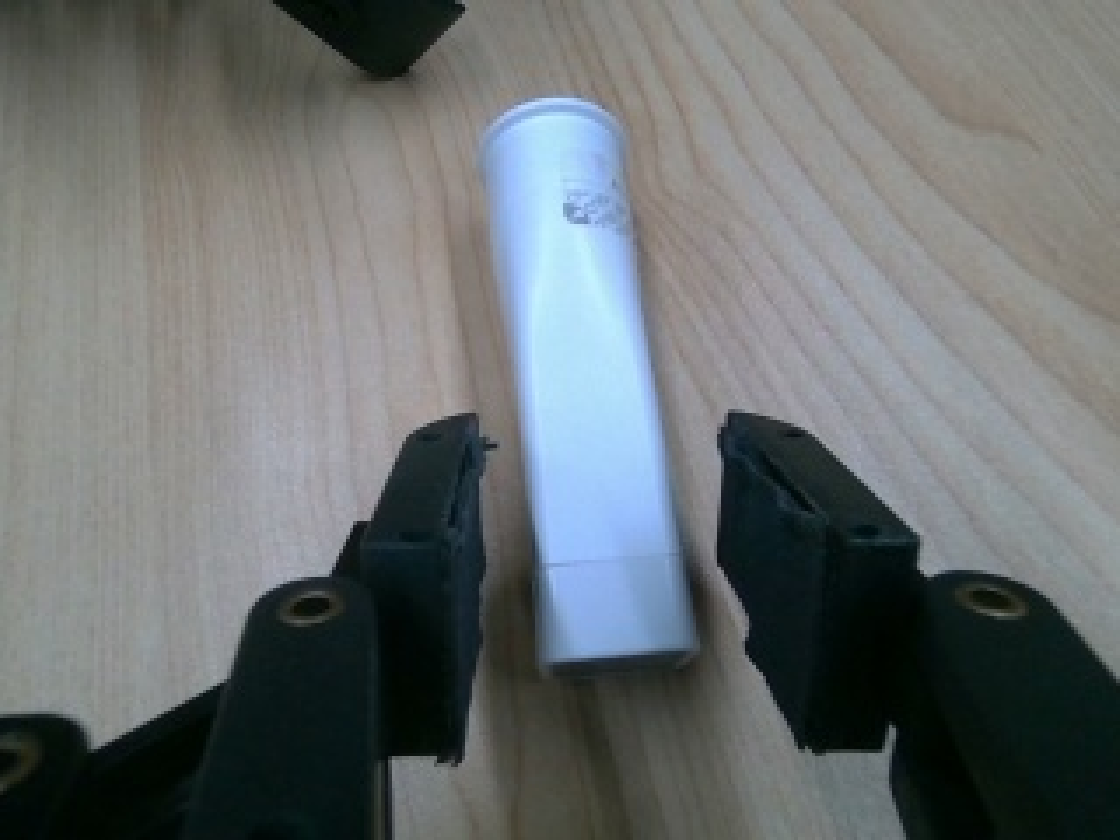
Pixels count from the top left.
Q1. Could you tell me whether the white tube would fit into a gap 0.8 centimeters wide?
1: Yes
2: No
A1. 2

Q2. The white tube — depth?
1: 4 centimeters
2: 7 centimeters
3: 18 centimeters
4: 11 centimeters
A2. 4

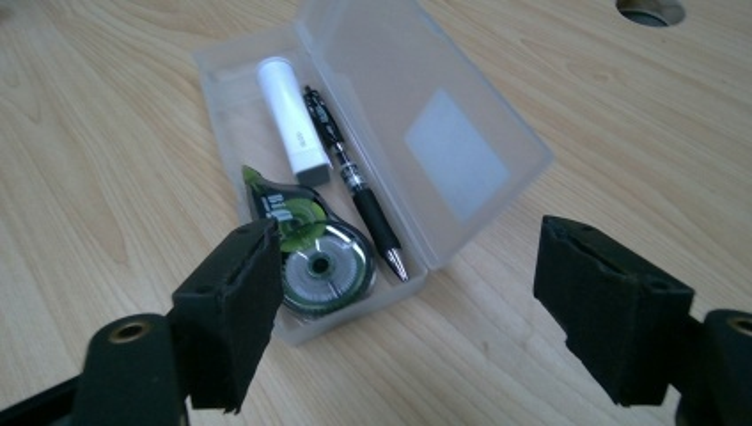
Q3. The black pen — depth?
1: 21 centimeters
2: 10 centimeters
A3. 1

